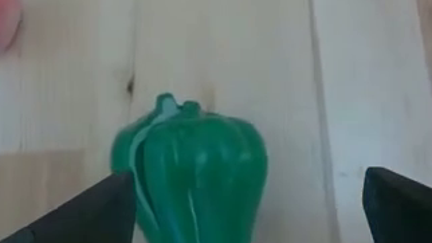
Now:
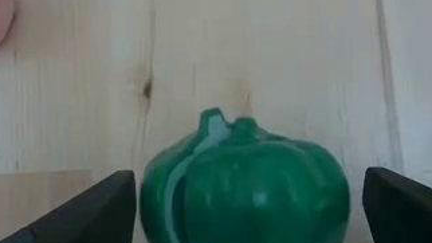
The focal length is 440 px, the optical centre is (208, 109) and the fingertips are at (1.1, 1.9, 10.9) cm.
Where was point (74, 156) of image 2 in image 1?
[69, 139]
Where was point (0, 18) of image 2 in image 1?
[9, 26]
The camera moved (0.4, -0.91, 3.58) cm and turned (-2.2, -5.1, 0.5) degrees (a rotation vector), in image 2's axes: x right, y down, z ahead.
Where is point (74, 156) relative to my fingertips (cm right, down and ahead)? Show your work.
In image 1: (69, 139)
Lens distortion: small
With the camera's turn undone = (69, 139) rotated by (2.2, 5.1, -0.5) degrees = (111, 123)
Parallax in x = 111 - 74 = 37 px
Pixels from centre = 111 - 208 = -97 px
Depth = (focal length * move right - pixels from centre * move ahead) / parallax = (440 * 0.4 - (-97) * 3.58) / 37 = (176 - (-347.26)) / 37 = 523.26 / 37 = 14.1 cm
Right of the camera = (x - centre x) * depth / focal length = (74 - 208) * 14.1 / 440 = -4.3 cm
Down from the camera = (y - centre y) * depth / focal length = (156 - 109) * 14.1 / 440 = 1.5 cm
From the fingertips = (right, down, depth) - fingertips = (-4.3, 1.5, 14.1) - (1.1, 1.9, 10.9) = (-5.4, -0.4, 3.2) cm
Between the fingers? no
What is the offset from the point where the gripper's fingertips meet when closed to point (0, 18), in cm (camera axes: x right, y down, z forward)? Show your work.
In image 1: (9, 26)
Lens distortion: small
With the camera's turn undone = (9, 26) rotated by (2.2, 5.1, -0.5) degrees = (52, 13)
Parallax in x = 52 - 0 = 52 px
Pixels from centre = 52 - 208 = -156 px
Depth = (focal length * move right - pixels from centre * move ahead) / parallax = (440 * 0.4 - (-156) * 3.58) / 52 = (176 - (-558.48)) / 52 = 734.48 / 52 = 14.1 cm
Right of the camera = (x - centre x) * depth / focal length = (0 - 208) * 14.1 / 440 = -6.7 cm
Down from the camera = (y - centre y) * depth / focal length = (18 - 109) * 14.1 / 440 = -2.9 cm
From the fingertips = (right, down, depth) - fingertips = (-6.7, -2.9, 14.1) - (1.1, 1.9, 10.9) = (-7.8, -4.8, 3.2) cm
Between the fingers? no
